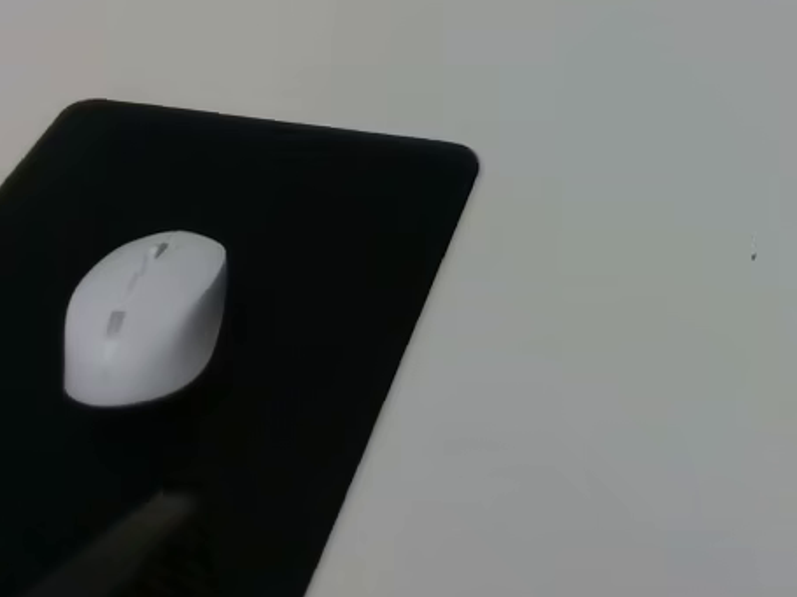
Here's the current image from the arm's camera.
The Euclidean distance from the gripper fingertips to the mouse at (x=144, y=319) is 0.37 meters.
